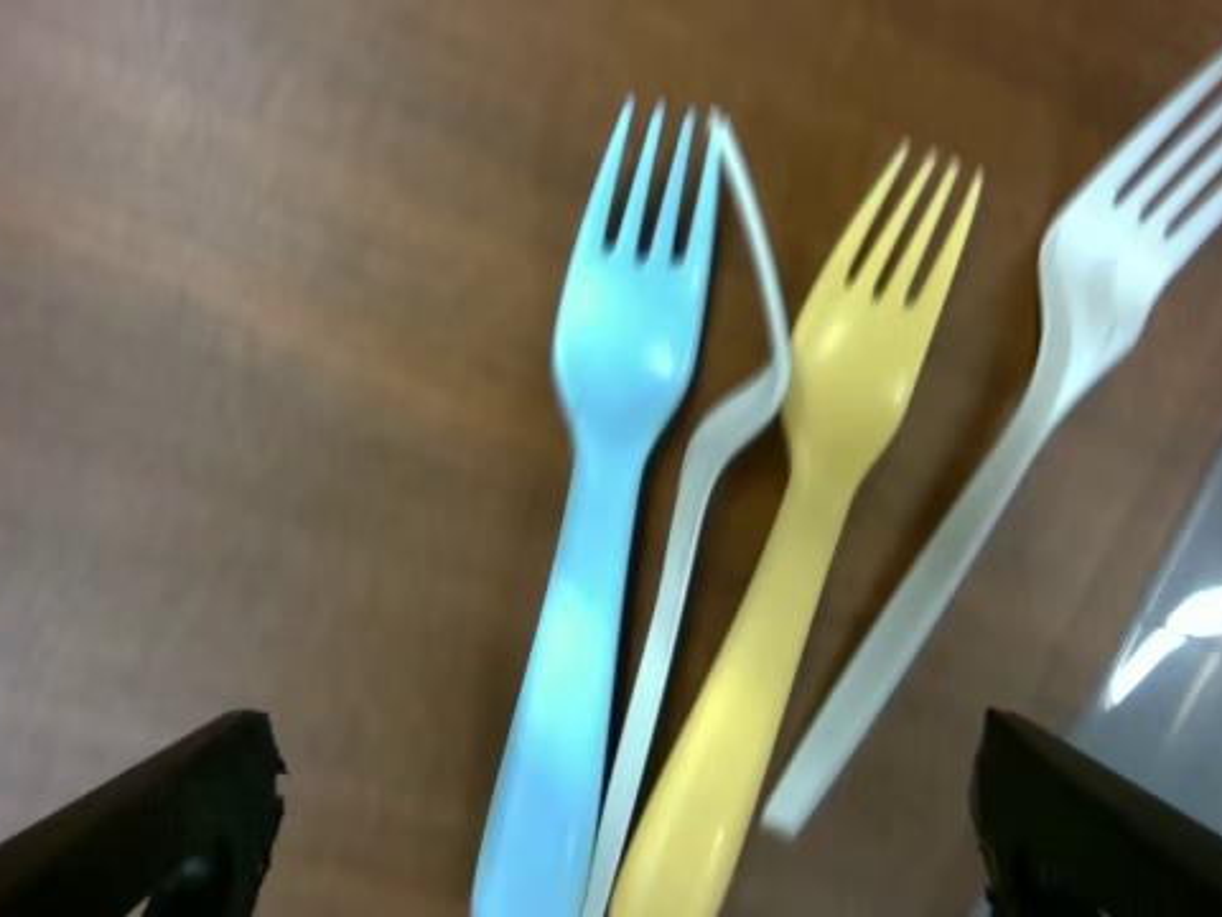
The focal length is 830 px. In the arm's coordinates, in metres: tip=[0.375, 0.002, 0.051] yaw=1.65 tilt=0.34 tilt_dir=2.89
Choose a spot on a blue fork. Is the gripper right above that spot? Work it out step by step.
Blue fork: at (637, 291)
Going straight down, the gripper lands at: (588, 603)
Error right in the image ≈ 0.008 m
Error up in the image ≈ 0.057 m
Image right, in the arm's axes = (cos(yaw), sin(yaw)) = (cos(1.65), sin(1.65)) = (-0.079, 0.997)
Image up, in the arm's axes = (-sin(yaw), cos(yaw)) = (-0.997, -0.079)
Move = error right × image right + error up × image up = 0.008 × (-0.079, 0.997) + 0.057 × (-0.997, -0.079) = (-0.057, 0.003) m
New position = tip + move = (0.375, 0.002) + (-0.057, 0.003) = (0.318, 0.005) m
Distance to move = √((-0.057)² + 0.003²) = 0.057 m
Lined up (within 0.02 m)? 0.057 ≥ 0.02, so no
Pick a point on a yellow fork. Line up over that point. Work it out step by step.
Yellow fork: at (864, 329)
Going straight down, the gripper lands at: (588, 603)
Error right in the image ≈ 0.050 m
Error up in the image ≈ 0.050 m
Image right, in the arm's axes = (cos(yaw), sin(yaw)) = (cos(1.65), sin(1.65)) = (-0.079, 0.997)
Image up, in the arm's axes = (-sin(yaw), cos(yaw)) = (-0.997, -0.079)
Move = error right × image right + error up × image up = 0.050 × (-0.079, 0.997) + 0.050 × (-0.997, -0.079) = (-0.054, 0.046) m
New position = tip + move = (0.375, 0.002) + (-0.054, 0.046) = (0.321, 0.048) m
Distance to move = √((-0.054)² + 0.046²) = 0.071 m
Lined up already (within 0.02 m)? 0.071 ≥ 0.02, so no
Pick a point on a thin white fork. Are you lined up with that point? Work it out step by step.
Thin white fork: at (1123, 240)
Going straight down, the gripper lands at: (588, 603)
Error right in the image ≈ 0.101 m
Error up in the image ≈ 0.068 m
Image right, in the arm's axes = (cos(yaw), sin(yaw)) = (cos(1.65), sin(1.65)) = (-0.079, 0.997)
Image up, in the arm's axes = (-sin(yaw), cos(yaw)) = (-0.997, -0.079)
Move = error right × image right + error up × image up = 0.101 × (-0.079, 0.997) + 0.068 × (-0.997, -0.079) = (-0.076, 0.095) m
New position = tip + move = (0.375, 0.002) + (-0.076, 0.095) = (0.299, 0.097) m
Distance to move = √((-0.076)² + 0.095²) = 0.122 m
Lined up (within 0.02 m)? 0.122 ≥ 0.02, so no
